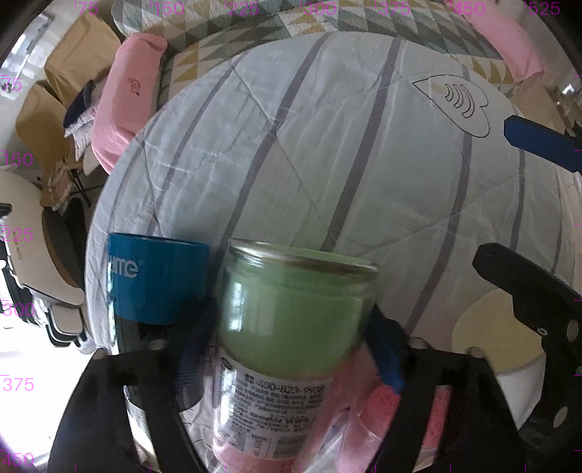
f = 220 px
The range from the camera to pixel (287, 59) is one hundred thirty-three millimetres.
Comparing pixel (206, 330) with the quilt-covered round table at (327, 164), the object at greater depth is the quilt-covered round table at (327, 164).
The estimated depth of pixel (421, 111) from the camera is one hundred eleven millimetres.
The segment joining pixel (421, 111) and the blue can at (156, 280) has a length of one hundred eighty-five millimetres.
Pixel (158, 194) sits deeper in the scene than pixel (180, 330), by seventy-one millimetres.
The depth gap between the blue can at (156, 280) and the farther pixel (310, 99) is thirty-five millimetres.
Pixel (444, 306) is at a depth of one hundred five millimetres.
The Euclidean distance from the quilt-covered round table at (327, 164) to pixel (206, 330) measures one hundred nine millimetres.
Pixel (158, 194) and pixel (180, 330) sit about one hundred fifteen millimetres from each other.
